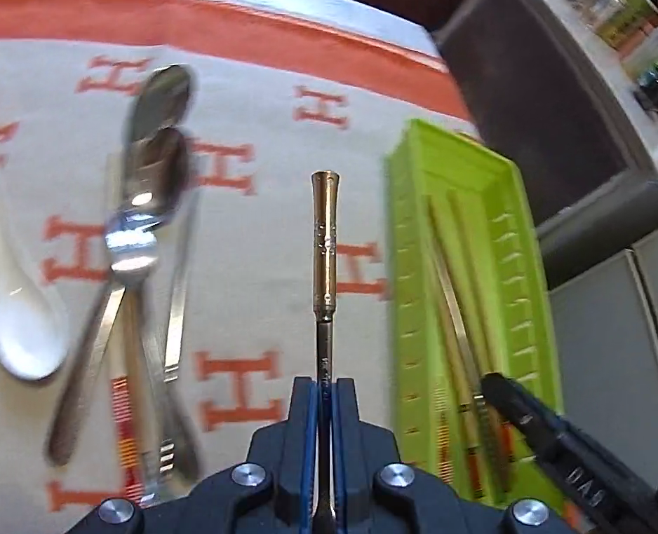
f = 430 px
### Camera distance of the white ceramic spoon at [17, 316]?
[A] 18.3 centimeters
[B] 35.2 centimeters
[A] 18.3 centimeters

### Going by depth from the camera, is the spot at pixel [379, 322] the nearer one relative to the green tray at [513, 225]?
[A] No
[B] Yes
[B] Yes

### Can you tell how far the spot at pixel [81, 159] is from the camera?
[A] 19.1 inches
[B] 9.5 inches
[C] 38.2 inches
[B] 9.5 inches

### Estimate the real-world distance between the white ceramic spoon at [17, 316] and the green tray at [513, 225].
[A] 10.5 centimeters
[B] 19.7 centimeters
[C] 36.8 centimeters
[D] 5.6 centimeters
[C] 36.8 centimeters

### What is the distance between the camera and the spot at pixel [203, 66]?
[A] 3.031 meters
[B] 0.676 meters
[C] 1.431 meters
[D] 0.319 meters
[D] 0.319 meters

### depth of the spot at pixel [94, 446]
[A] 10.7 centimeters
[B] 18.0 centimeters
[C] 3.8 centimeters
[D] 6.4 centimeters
[B] 18.0 centimeters

